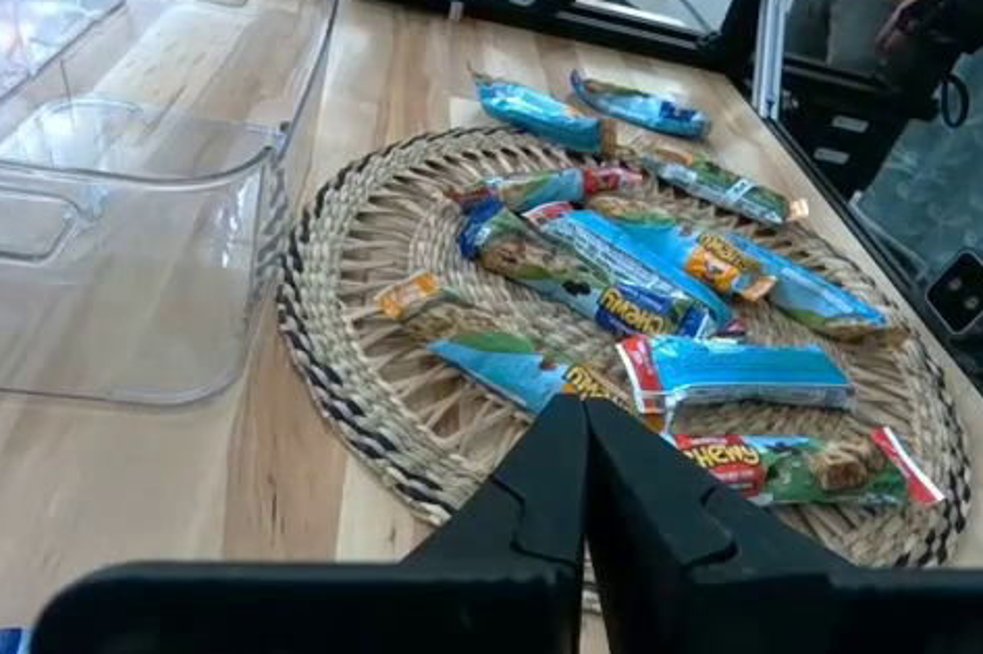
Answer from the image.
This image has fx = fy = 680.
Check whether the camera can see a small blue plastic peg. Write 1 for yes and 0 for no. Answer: 0
Lining up with the round wicker tray near (362, 434) — what's the left/right and up/down move for the gripper (inches)? Reply in plain English. Answer: Correction is 2.9 in left and 2.7 in down.
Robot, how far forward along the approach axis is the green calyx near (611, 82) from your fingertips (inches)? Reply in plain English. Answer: I don't see the green calyx anywhere in the frame.
